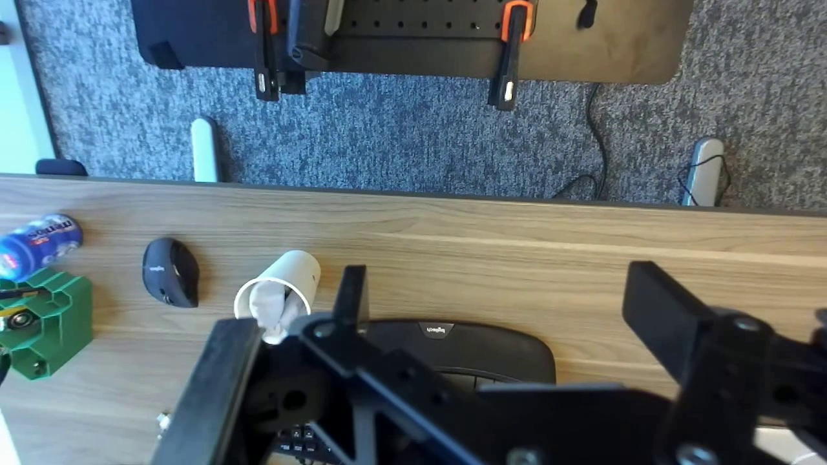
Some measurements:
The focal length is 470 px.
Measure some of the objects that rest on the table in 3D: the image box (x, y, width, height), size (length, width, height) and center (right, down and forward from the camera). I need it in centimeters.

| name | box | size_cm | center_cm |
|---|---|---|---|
| black computer mouse | [142, 238, 58, 70] | [8.8, 6.5, 3.9] | [-32.1, 5.2, 63.7] |

